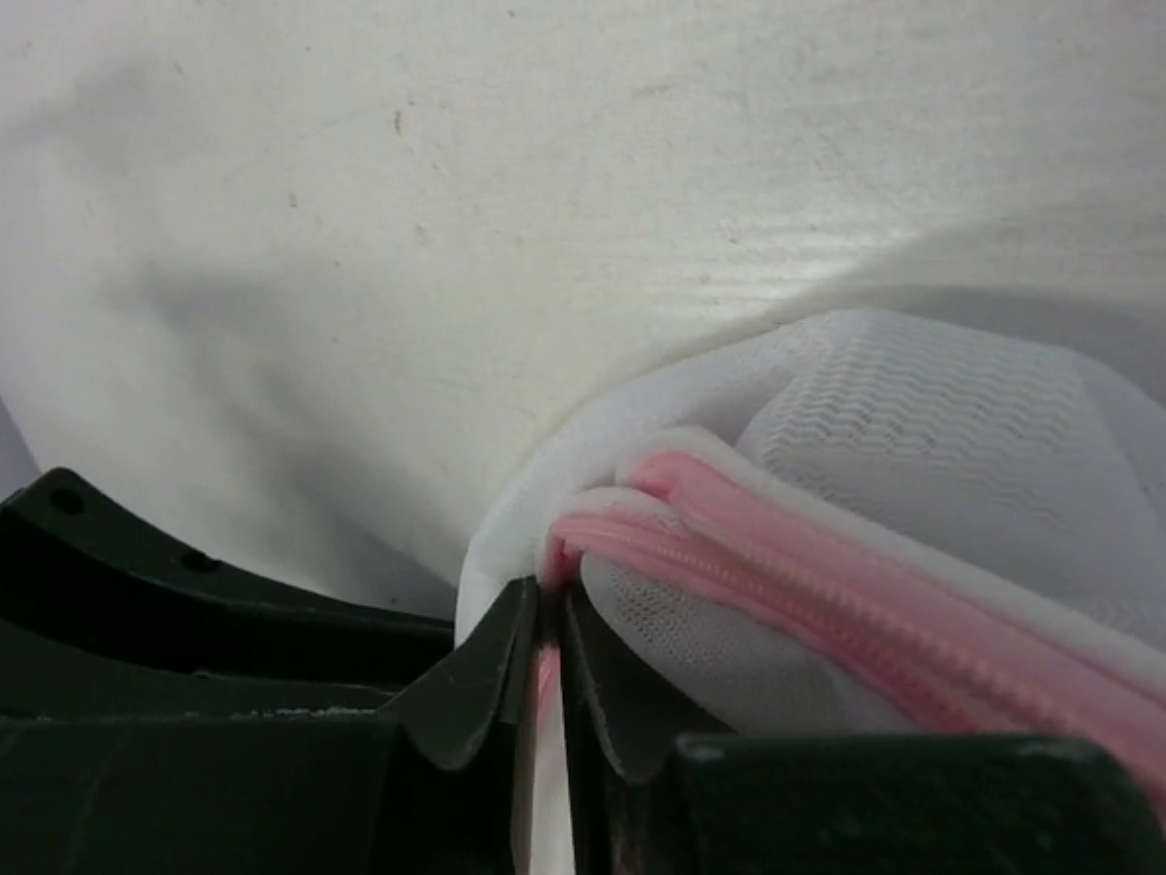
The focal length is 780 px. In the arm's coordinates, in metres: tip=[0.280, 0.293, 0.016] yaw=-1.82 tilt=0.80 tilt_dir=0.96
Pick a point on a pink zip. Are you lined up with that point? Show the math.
Pink zip: at (962, 667)
Going straight down, the gripper lands at: (568, 561)
Error right in the image ~ 0.071 m
Error up in the image ~ 0.038 m, after correcting for the viewing angle (in raw pixels, the point is below the landing spot)
Image right, in the arm's axes = (cos(yaw), sin(yaw)) = (cos(-1.82), sin(-1.82)) = (-0.247, -0.969)
Image up, in the arm's axes = (-sin(yaw), cos(yaw)) = (0.969, -0.247)
Move = error right * image right + error up * image up = 0.071 * (-0.247, -0.969) + 0.038 * (0.969, -0.247) = (0.019, -0.078) m
Target = tip + move = (0.280, 0.293) + (0.019, -0.078) = (0.299, 0.215) m
Distance to move = sqrt(0.019**2 + (-0.078)**2) = 0.080 m
Lined up (within 0.02 m)? 0.080 >= 0.02, so no
